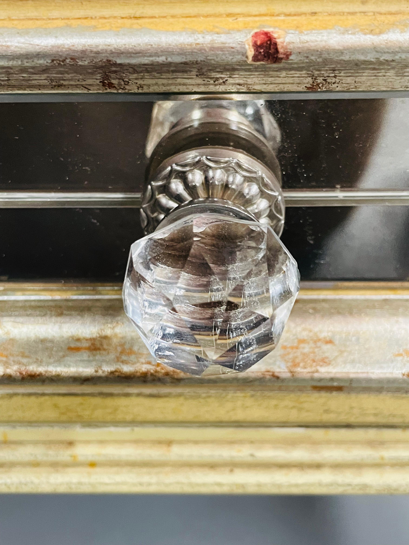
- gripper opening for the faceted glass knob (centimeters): 3.0
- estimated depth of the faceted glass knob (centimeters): 10.6
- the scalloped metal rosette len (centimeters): 2.5
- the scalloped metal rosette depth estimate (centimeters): 11.4
